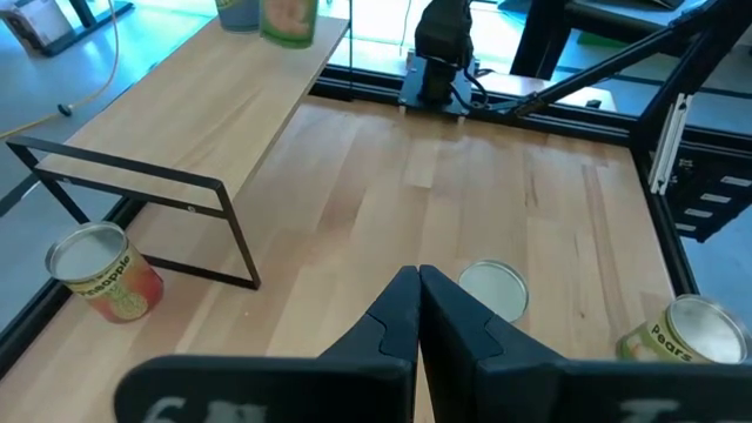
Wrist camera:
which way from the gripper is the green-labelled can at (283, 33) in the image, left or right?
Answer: left
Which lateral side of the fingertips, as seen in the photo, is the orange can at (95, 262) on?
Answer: left
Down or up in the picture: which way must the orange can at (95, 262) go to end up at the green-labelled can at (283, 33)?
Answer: up
